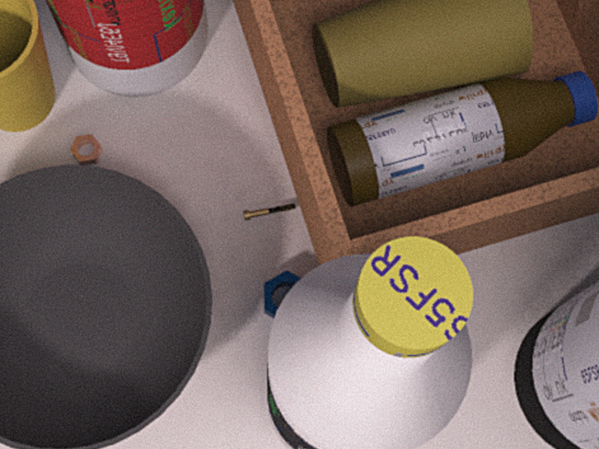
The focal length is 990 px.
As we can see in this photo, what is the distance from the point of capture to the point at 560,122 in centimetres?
56.1

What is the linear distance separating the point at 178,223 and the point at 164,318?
59 millimetres

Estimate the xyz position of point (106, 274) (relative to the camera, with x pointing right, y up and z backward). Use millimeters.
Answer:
(-111, -28, -560)

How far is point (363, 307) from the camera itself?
0.259m

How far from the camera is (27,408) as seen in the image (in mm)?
524

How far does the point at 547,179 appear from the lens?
1.921 feet

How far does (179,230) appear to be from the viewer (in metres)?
0.528

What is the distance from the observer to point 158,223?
1.772 ft

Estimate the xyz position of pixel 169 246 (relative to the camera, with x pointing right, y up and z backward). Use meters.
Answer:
(-0.072, -0.012, -0.542)

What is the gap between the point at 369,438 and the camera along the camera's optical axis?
1.146 feet

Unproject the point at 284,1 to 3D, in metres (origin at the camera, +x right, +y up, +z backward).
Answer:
(-0.010, 0.138, -0.610)

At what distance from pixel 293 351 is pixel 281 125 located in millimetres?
226

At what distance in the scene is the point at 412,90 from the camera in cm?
55.7

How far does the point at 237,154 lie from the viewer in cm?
58.6
